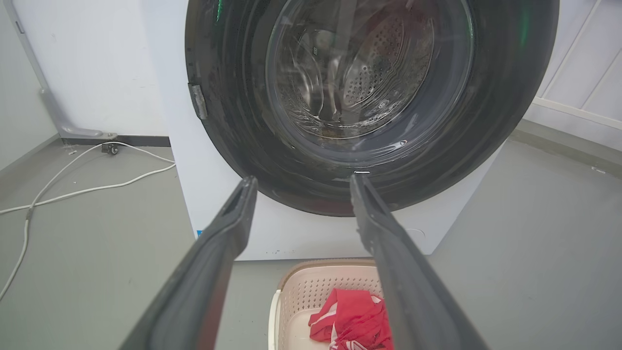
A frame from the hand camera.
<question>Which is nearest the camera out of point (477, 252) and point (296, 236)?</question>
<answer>Point (296, 236).</answer>
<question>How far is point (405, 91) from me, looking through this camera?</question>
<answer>42.8 cm.</answer>
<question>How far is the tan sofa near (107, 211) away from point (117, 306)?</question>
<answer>No tan sofa visible.</answer>
